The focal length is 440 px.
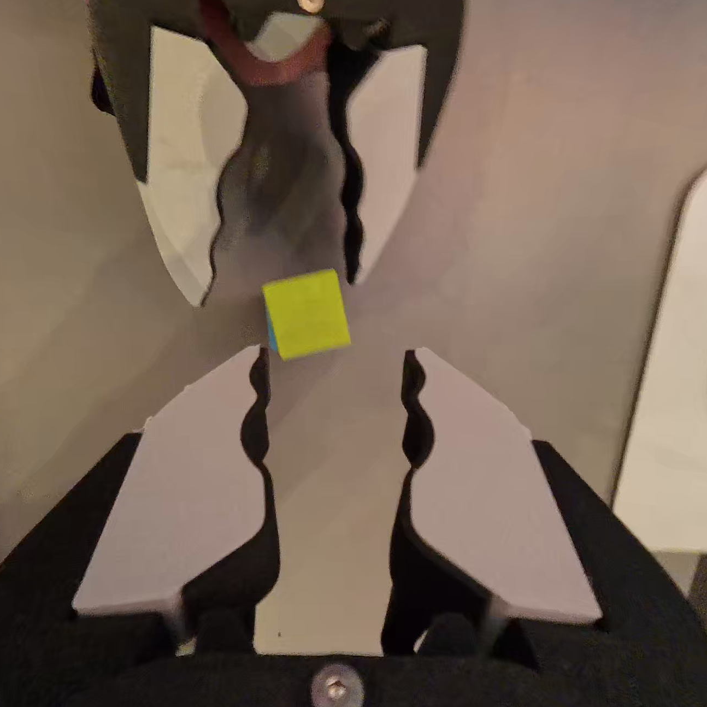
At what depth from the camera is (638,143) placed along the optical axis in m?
0.25

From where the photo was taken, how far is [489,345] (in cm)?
24.5

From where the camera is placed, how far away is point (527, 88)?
0.23 metres

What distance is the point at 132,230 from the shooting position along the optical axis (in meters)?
0.21

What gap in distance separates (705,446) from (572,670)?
28.5 centimetres

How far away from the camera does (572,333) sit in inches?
9.95

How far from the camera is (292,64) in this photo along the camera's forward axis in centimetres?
17.4

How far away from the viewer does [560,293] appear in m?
0.25

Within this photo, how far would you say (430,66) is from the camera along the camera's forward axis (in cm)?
15.1

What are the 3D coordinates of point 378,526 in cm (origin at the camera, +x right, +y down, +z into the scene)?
(1.3, 10.1, 24.5)

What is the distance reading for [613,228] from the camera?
250 millimetres

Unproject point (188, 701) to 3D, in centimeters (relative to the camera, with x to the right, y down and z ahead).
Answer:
(-1.8, 3.8, 4.4)

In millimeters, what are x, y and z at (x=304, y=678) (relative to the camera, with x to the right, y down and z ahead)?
(-6, 37, 47)
